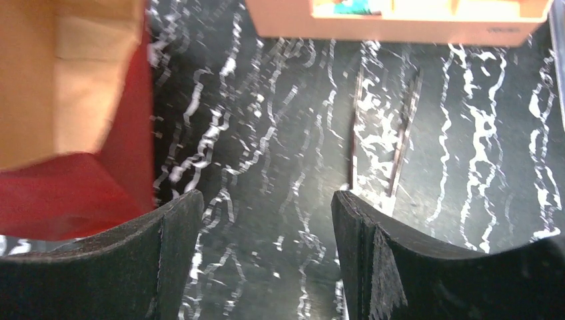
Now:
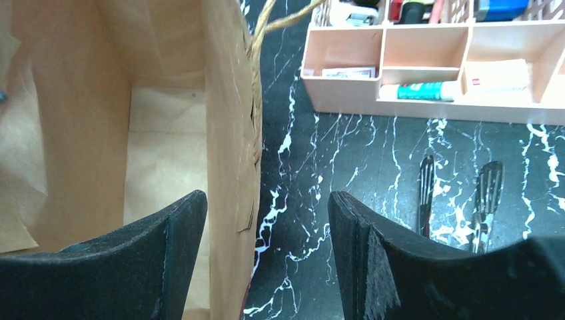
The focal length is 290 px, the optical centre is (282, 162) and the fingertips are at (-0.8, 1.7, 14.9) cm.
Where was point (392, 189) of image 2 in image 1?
[328, 105]
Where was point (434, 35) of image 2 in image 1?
out of view
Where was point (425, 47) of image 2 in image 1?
out of view
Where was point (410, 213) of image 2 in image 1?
[343, 125]
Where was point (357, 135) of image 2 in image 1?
[298, 58]
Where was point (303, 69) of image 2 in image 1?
out of view
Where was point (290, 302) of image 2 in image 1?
[226, 212]
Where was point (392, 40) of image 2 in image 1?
out of view
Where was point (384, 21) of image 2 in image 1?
out of view
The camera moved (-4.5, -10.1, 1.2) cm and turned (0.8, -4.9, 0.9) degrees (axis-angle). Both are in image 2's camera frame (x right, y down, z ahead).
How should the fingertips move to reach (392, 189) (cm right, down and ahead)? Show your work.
In image 1: (328, 105)
Lens distortion: small
Without the rotation = (328, 105) rotated by (-0.8, 4.9, -0.9) degrees = (353, 107)
Shift in y = 107 - 189 = -82 px
Pixels from centre = 107 - 162 = -55 px
Depth = (focal length * move down - pixels from centre * move ahead) / shift = (290 * (-10.1) - (-55) * 1.2) / (-82) = (-2929 - (-66)) / (-82) = -2863 / (-82) = 34.9 cm
Right of the camera = (x - centre x) * depth / focal length = (392 - 282) * 34.9 / 290 = 13.2 cm
Down from the camera = (y - centre y) * depth / focal length = (189 - 162) * 34.9 / 290 = 3.2 cm
From the fingertips = (right, down, depth) - fingertips = (13.2, 3.2, 34.9) - (-0.8, 1.7, 14.9) = (14.0, 1.5, 20.0) cm
Between the fingers? no
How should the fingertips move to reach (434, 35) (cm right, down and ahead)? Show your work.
In image 1: out of view, so can't triangulate
Depth by eye ~ 29.5 cm
Right of the camera ~ 15.7 cm
Down from the camera ~ -13.2 cm
From the fingertips = (right, down, depth) - fingertips = (15.7, -13.2, 29.5) - (-0.8, 1.7, 14.9) = (16.5, -14.9, 14.6) cm
Between the fingers? no
